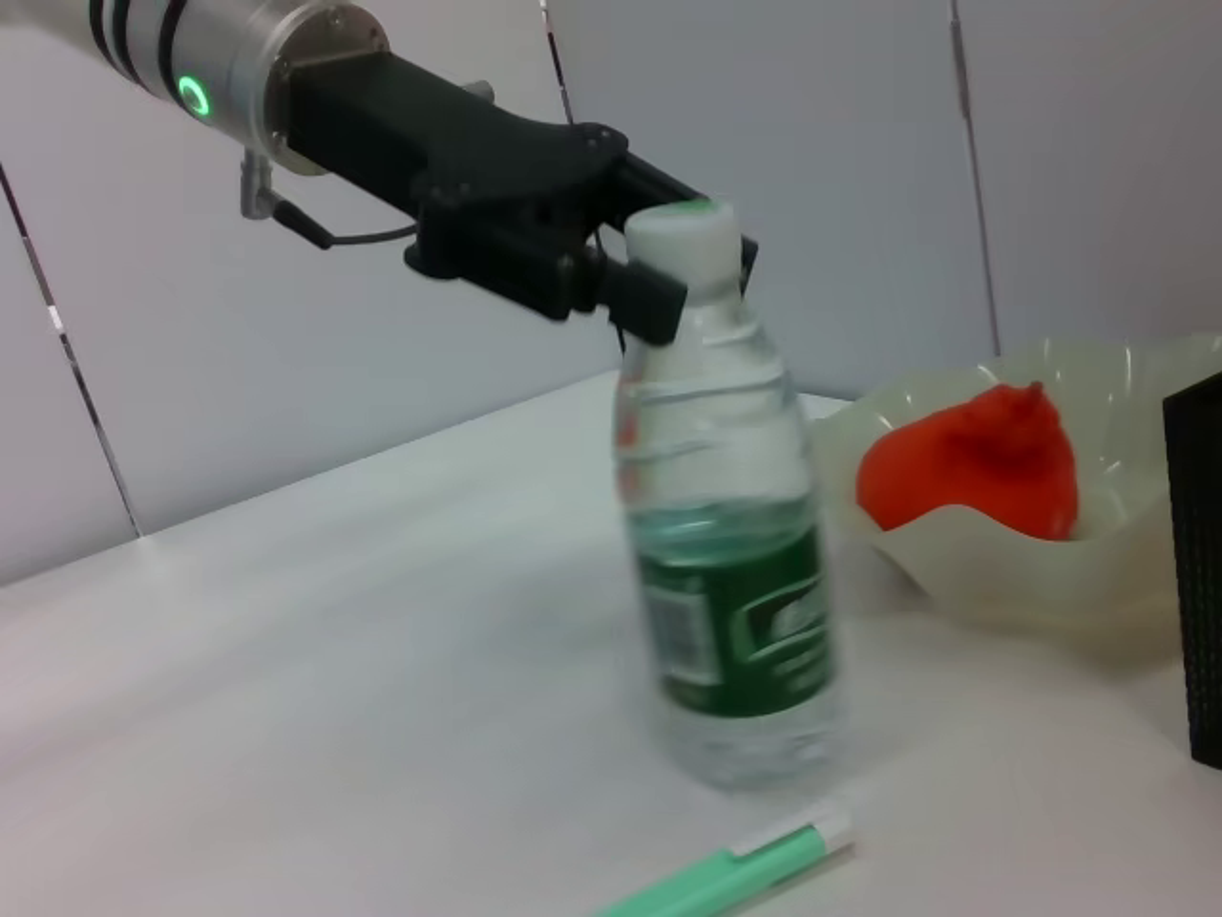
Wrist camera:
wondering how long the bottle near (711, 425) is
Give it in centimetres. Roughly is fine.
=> 18 cm
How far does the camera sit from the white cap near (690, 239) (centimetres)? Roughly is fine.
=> 32 cm
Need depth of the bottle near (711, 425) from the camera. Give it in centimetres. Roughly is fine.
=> 34 cm
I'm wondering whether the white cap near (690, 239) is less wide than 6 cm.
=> Yes
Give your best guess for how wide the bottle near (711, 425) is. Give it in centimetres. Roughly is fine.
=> 6 cm
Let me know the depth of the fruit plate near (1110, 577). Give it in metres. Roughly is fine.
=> 0.38 m
